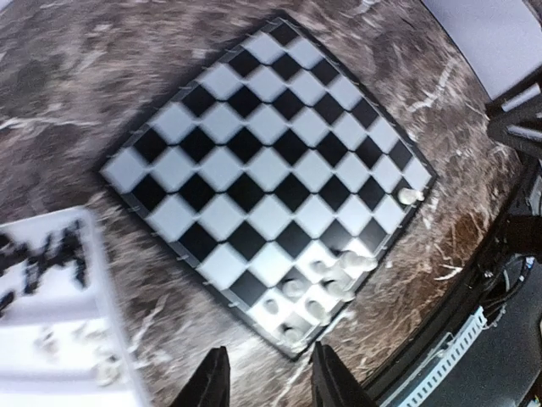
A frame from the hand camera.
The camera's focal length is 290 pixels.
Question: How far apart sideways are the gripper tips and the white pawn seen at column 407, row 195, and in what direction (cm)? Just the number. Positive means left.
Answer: -15.6

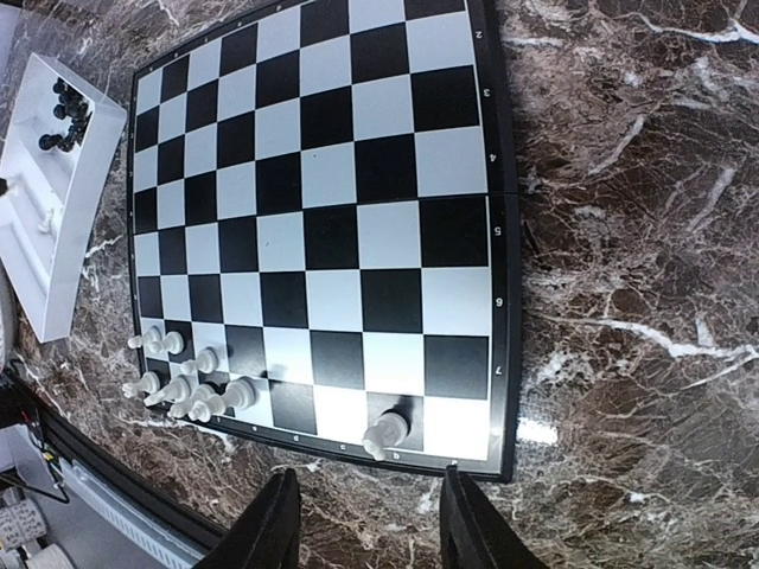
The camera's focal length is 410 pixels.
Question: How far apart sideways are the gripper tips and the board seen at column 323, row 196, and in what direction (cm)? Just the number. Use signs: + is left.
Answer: +2.4

